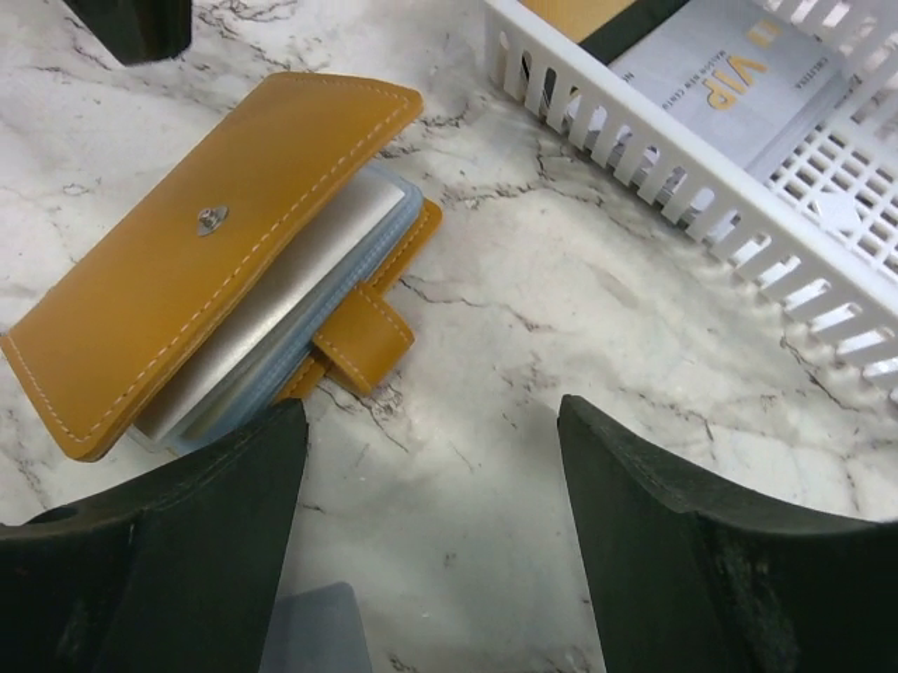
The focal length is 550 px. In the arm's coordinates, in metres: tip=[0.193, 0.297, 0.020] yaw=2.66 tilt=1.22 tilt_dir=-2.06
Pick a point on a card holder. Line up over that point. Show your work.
Card holder: pixel (101, 344)
Where the gripper would land: (430, 418)
Gap right in the picture ≈ -0.069 m
Gap up in the picture ≈ 0.007 m
Picture right, in the arm's axes = (cos(yaw), sin(yaw)) = (cos(2.66), sin(2.66)) = (-0.886, 0.463)
Picture up, in the arm's axes = (-sin(yaw), cos(yaw)) = (-0.463, -0.886)
Move = gap right * picture right + gap up * picture up = -0.069 * (-0.886, 0.463) + 0.007 * (-0.463, -0.886) = (0.058, -0.038) m
Goal = tip + move = (0.193, 0.297) + (0.058, -0.038) = (0.251, 0.259) m
Distance to move = sqrt(0.058^2 + (-0.038)^2) = 0.069 m
Lined up already (within 0.02 m)? 0.069 >= 0.02, so no
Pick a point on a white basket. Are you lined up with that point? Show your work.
White basket: pixel (831, 279)
Where the gripper would land: (430, 418)
Gap right in the picture ≈ 0.104 m
Gap up in the picture ≈ 0.030 m
Picture right, in the arm's axes = (cos(yaw), sin(yaw)) = (cos(2.66), sin(2.66)) = (-0.886, 0.463)
Picture up, in the arm's axes = (-sin(yaw), cos(yaw)) = (-0.463, -0.886)
Move = gap right * picture right + gap up * picture up = 0.104 * (-0.886, 0.463) + 0.030 * (-0.463, -0.886) = (-0.106, 0.022) m
Goal = tip + move = (0.193, 0.297) + (-0.106, 0.022) = (0.087, 0.319) m
Distance to move = sqrt((-0.106)^2 + 0.022^2) = 0.108 m
Lined up (within 0.02 m)? 0.108 >= 0.02, so no
